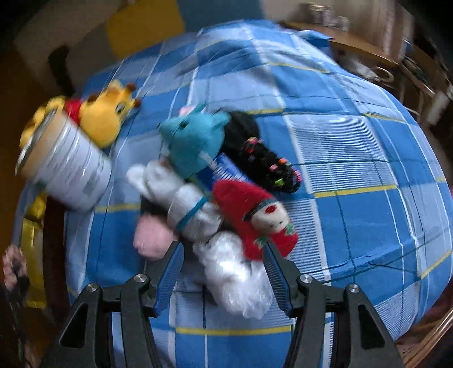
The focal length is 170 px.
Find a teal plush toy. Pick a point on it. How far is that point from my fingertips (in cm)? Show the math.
Where the fingertips would meet: at (224, 245), depth ≈ 12.9 cm
Teal plush toy: at (194, 137), depth ≈ 16.7 cm
Ahead = object depth - fingertip depth = 16.7 - 12.9 = 3.8 cm
Right of the fingertips ≈ -3.0 cm
Down from the fingertips ≈ -9.7 cm
Straight-line distance = √(ahead² + right² + down²) = √(3.8² + (-3.0)² + (-9.7)²) = 10.8 cm
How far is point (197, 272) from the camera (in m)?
0.182
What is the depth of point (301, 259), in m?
0.167
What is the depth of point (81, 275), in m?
0.192
